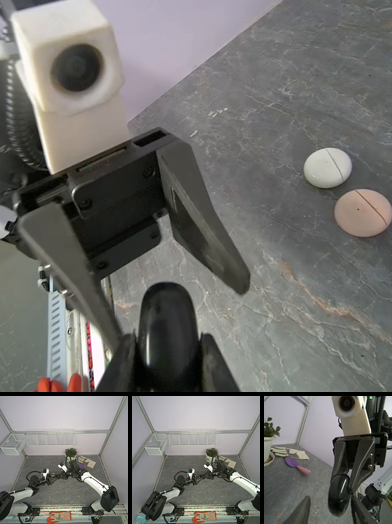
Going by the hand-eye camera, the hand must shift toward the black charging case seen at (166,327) up.
